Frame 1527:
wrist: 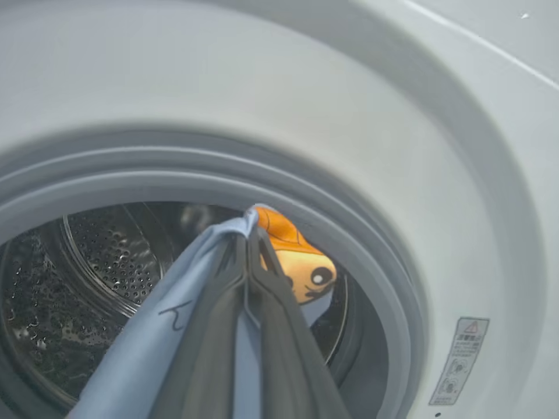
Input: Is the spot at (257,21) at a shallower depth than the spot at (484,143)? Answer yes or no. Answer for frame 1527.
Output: Yes
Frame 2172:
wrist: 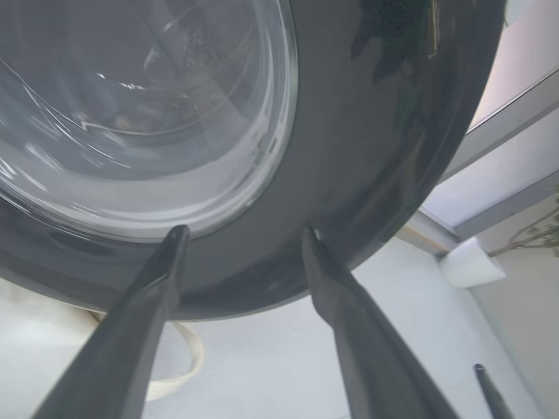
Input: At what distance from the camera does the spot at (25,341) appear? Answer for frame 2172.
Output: 384 mm
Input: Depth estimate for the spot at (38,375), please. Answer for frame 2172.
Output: 372 mm
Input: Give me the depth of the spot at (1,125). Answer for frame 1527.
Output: 105 mm
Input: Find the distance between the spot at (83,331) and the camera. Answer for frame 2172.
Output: 439 mm
